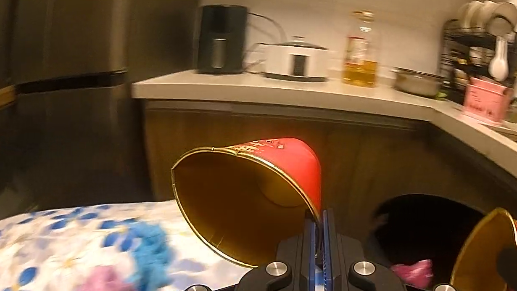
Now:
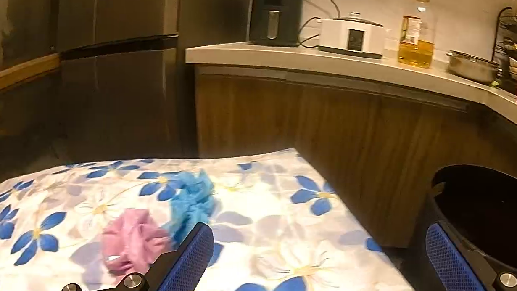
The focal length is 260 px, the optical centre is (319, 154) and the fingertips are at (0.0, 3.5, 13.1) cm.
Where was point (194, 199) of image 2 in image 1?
[153, 251]
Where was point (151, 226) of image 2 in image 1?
[119, 282]
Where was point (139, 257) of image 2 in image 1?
out of view
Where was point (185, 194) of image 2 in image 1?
[144, 245]
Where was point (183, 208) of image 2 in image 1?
[144, 260]
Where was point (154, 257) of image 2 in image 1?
out of view
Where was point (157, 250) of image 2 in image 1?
out of view
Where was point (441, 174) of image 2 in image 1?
[384, 205]
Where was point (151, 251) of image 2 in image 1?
out of view
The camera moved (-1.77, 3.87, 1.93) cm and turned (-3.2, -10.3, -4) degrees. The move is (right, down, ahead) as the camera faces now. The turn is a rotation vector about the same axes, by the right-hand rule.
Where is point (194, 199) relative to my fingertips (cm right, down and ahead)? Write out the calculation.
In image 1: (153, 251)
Lens distortion: too large to triangulate
Depth by eye ≈ 28.0 cm
Right of the camera ≈ -14.8 cm
Down from the camera ≈ 5.4 cm
From the fingertips = (right, down, depth) - fingertips = (-14.8, 5.4, 28.0) - (0.0, 3.5, 13.1) = (-14.8, 1.9, 14.9) cm
Is that point where the fingertips would close? no
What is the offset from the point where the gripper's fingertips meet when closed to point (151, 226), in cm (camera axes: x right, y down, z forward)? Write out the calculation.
In image 1: (119, 282)
Lens distortion: too large to triangulate
Depth by eye ≈ 20.4 cm
Right of the camera ≈ -16.1 cm
Down from the camera ≈ 6.9 cm
From the fingertips = (right, down, depth) - fingertips = (-16.1, 6.9, 20.4) - (0.0, 3.5, 13.1) = (-16.1, 3.4, 7.3) cm
Is that point where the fingertips would close? no
